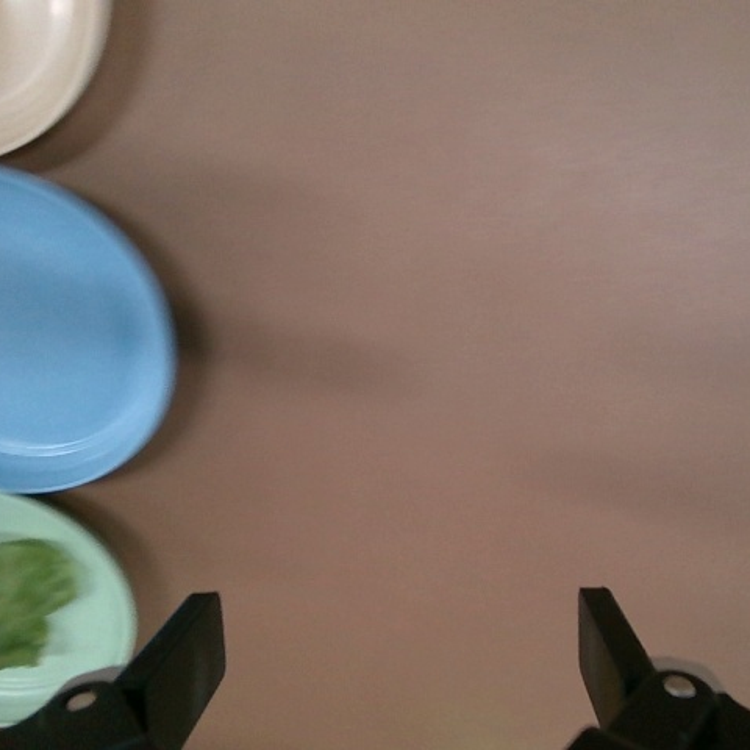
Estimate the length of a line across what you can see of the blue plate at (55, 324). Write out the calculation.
Physical size: about 18.7 cm
Opposite edges: (57, 188), (57, 488)
Size in pixels = 488 - 188 = 300 px
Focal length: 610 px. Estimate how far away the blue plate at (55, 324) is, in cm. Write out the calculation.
Distance = focal length * physical size / size in pixels = 610 * 18.7 / 300 = 38.0 cm
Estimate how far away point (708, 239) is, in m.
0.392
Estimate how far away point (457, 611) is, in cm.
47.0
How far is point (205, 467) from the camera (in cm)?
42.0
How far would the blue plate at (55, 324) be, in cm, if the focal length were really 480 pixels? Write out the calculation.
Distance = focal length * physical size / size in pixels = 480 * 18.7 / 300 = 29.9 cm
